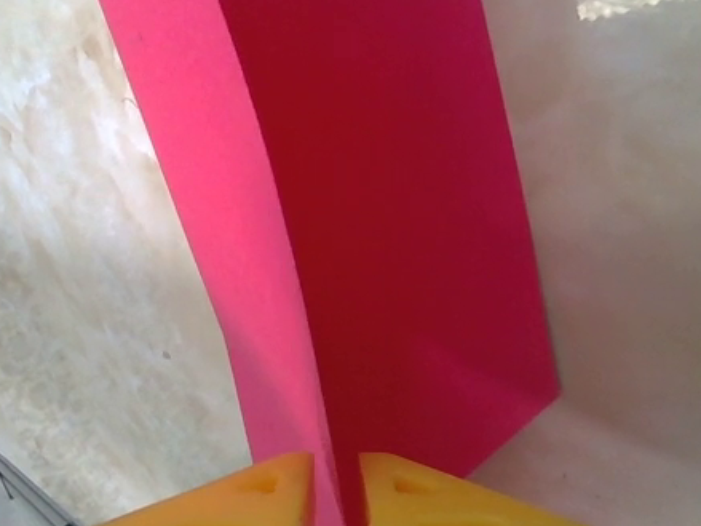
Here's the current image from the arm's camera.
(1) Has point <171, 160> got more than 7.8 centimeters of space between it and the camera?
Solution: yes
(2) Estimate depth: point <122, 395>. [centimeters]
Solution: roughly 25.8 centimeters
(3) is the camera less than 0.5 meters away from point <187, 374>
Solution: yes
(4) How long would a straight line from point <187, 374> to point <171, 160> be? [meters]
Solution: roughly 0.080 meters
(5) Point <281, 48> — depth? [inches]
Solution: roughly 3.9 inches
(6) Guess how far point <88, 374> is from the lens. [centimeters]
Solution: roughly 27.8 centimeters
